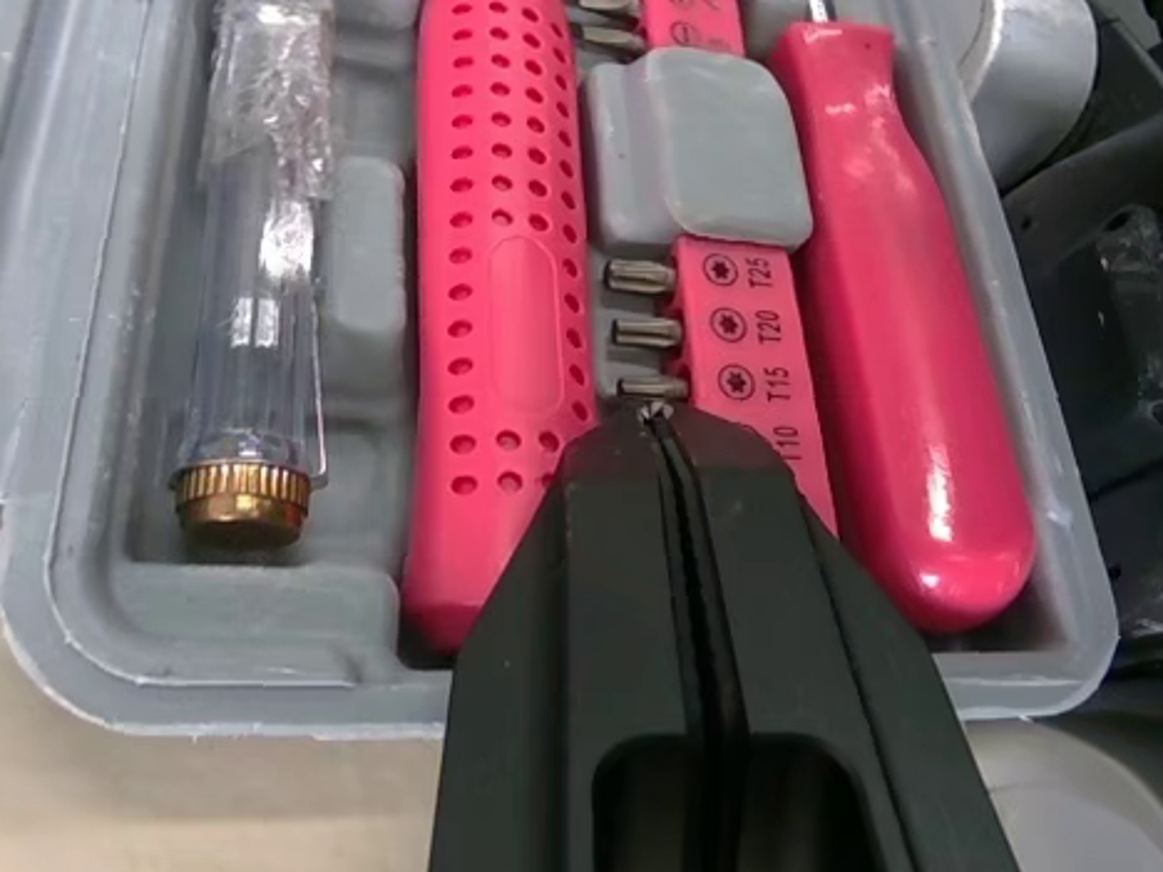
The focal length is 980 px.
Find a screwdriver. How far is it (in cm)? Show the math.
Position in the image: (500, 219)
Edge pixels: (419, 205), (583, 210)
Span in pixels = sqrt((583 - 419)^2 + (210 - 205)^2) = 164 px
Real span ≈ 1.9 cm
Distance from the camera = focal length * real span / span in pixels = 980 * 1.9 / 164 = 11.4 cm
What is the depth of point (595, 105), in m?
0.12
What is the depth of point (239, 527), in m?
0.09
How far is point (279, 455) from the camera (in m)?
0.09
